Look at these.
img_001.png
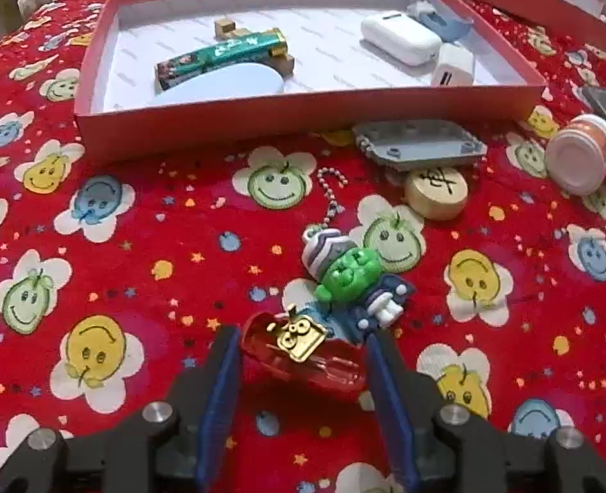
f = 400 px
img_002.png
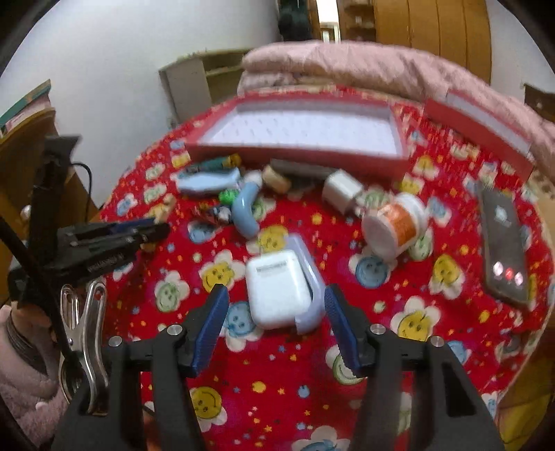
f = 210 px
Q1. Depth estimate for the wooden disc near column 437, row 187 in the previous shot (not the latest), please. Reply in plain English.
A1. The wooden disc near column 437, row 187 in the previous shot (not the latest) has a depth from the camera of 175mm.

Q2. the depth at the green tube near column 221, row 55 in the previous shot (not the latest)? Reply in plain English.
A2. Along the camera's viewing axis, the green tube near column 221, row 55 in the previous shot (not the latest) is 207mm out.

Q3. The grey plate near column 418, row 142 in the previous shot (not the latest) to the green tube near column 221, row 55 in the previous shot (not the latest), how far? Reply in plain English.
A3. distance from the grey plate near column 418, row 142 in the previous shot (not the latest) to the green tube near column 221, row 55 in the previous shot (not the latest) is roughly 122mm

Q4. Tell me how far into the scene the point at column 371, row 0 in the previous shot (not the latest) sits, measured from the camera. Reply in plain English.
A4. The camera is separated from the point at column 371, row 0 in the previous shot (not the latest) by 300mm.

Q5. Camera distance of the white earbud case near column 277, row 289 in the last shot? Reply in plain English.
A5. Seen from the camera, the white earbud case near column 277, row 289 in the last shot lies at a depth of 139mm.

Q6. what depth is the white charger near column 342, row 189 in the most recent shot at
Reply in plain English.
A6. Seen from the camera, the white charger near column 342, row 189 in the most recent shot lies at a depth of 179mm.

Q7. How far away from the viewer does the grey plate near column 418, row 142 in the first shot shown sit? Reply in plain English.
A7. The distance from the camera to the grey plate near column 418, row 142 in the first shot shown comes out to 193mm.

